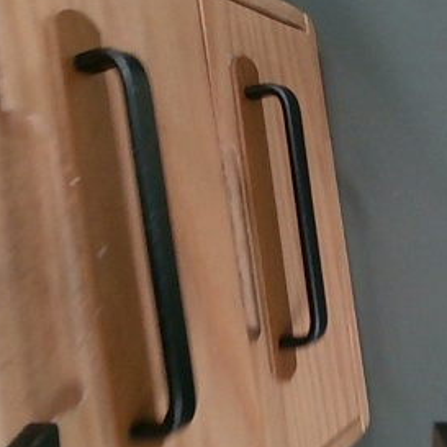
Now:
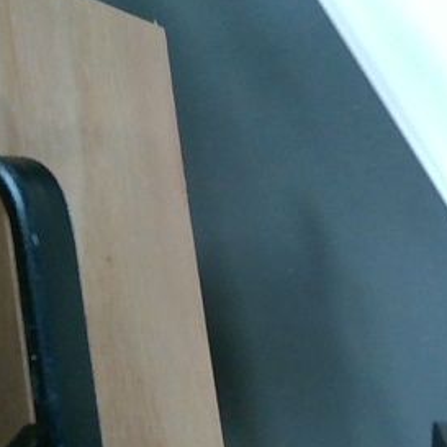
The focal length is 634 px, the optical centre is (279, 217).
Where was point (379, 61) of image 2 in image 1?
out of view
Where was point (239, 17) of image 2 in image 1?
out of view
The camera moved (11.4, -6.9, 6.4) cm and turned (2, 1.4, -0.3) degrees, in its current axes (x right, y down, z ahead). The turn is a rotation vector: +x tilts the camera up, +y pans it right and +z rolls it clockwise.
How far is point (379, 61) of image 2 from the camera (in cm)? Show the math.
Same point in image 1: out of view, so can't triangulate
Depth ≈ 37.0 cm
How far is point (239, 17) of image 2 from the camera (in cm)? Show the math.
Same point in image 1: out of view, so can't triangulate
Depth ≈ 41.4 cm
